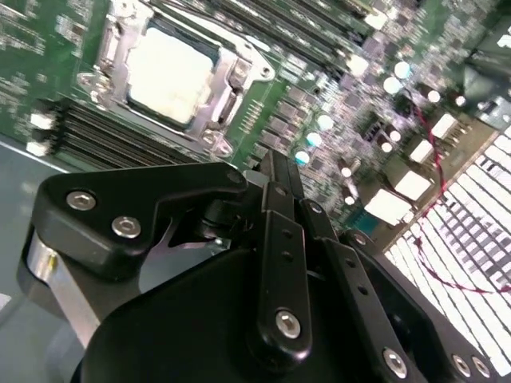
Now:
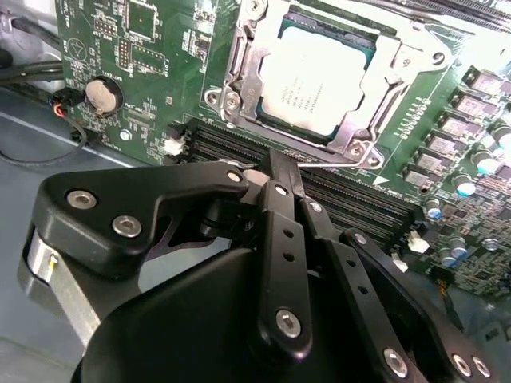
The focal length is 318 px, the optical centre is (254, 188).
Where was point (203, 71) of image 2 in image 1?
[76, 55]
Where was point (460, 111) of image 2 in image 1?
[282, 114]
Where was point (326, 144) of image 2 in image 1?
[184, 132]
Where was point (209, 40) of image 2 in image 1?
[83, 27]
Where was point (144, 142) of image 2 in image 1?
[12, 116]
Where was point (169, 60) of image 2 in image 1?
[44, 39]
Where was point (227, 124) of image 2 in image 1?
[99, 107]
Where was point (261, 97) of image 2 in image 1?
[129, 85]
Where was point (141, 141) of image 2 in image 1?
[8, 115]
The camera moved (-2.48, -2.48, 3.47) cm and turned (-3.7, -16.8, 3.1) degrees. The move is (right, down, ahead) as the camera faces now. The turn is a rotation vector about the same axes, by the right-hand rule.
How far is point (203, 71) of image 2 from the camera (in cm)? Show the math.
Same point in image 1: (76, 55)
Lens distortion: small
Without the rotation = (76, 55) rotated by (3.7, 16.8, -3.1) degrees = (174, 53)
Parallax in x = 174 − 203 = -29 px
Pixels from centre = 174 − 254 = -80 px
Depth = (focal length × move right − pixels from centre × move ahead) ÷ parallax = (318 × (-2.48) − (-80) × 3.47) ÷ (-29) = (-788.64 − (-277.6)) ÷ (-29) = -511.04 ÷ (-29) = 17.6 cm
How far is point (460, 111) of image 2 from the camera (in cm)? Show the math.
Same point in image 1: (282, 114)
Lens distortion: small
Without the rotation = (282, 114) rotated by (3.7, 16.8, -3.1) degrees = (378, 81)
Parallax in x = 378 − 460 = -82 px
Pixels from centre = 378 − 254 = 124 px
Depth = (focal length × move right − pixels from centre × move ahead) ÷ parallax = (318 × (-2.48) − 124 × 3.47) ÷ (-82) = (-788.64 − 430.28) ÷ (-82) = -1218.92 ÷ (-82) = 14.9 cm
